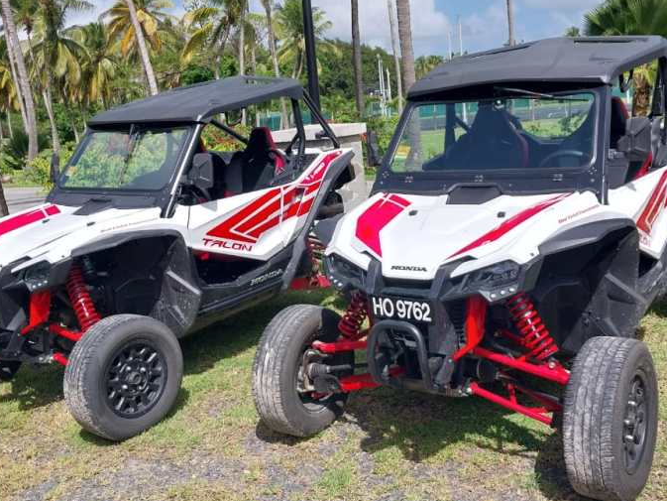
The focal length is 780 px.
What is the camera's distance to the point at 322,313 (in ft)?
15.7

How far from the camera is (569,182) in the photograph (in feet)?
15.0

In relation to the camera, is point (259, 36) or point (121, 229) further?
point (259, 36)

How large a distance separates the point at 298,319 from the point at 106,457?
156cm

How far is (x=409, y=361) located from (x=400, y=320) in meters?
0.27

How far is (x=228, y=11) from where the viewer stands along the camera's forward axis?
116 feet

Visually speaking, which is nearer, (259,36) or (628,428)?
(628,428)

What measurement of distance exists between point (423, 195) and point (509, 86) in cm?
90

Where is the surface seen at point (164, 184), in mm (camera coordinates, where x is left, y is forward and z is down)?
(1349, 6219, -531)

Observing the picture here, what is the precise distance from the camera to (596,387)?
3674 mm

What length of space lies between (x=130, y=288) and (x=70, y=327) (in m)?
0.52

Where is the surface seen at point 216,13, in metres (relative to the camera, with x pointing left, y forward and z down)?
(5.63, 37.41, -11.43)

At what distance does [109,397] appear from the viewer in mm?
5067

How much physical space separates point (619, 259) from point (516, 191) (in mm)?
741

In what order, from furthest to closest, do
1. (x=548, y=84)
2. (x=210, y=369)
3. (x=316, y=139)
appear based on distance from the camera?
(x=316, y=139) > (x=210, y=369) > (x=548, y=84)

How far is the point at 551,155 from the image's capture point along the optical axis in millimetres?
4783

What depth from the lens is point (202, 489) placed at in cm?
445

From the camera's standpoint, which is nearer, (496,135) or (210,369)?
(496,135)

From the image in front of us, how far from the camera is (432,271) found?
12.8ft

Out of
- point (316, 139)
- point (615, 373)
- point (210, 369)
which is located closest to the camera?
point (615, 373)

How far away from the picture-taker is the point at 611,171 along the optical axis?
4.87 metres

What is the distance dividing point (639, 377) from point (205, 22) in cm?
3848

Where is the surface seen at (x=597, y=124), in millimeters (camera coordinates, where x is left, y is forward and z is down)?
(-1616, 4698, -771)
